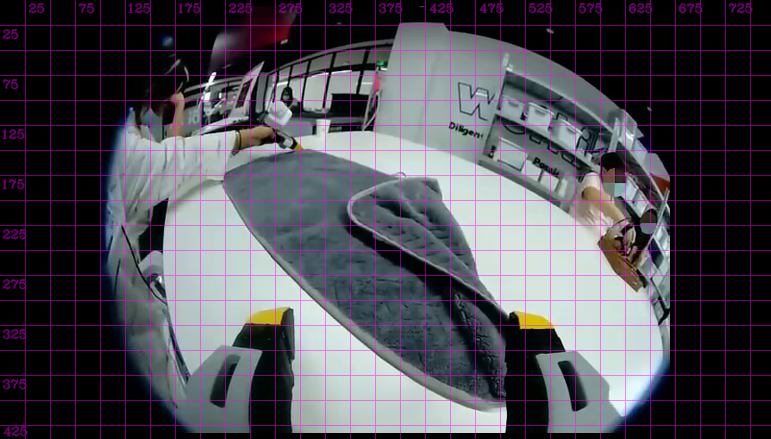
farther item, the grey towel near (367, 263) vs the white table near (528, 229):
the white table
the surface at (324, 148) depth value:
23.8 inches
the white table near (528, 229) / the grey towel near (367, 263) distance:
17.0 inches
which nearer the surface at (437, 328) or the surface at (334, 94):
the surface at (437, 328)
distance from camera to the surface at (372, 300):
6.7 inches
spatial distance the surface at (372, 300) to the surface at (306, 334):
2.8 inches
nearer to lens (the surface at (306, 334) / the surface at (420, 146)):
the surface at (306, 334)
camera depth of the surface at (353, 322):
5.8 inches
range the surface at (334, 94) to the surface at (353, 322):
167.1 inches
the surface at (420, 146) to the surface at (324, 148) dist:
21.9 inches
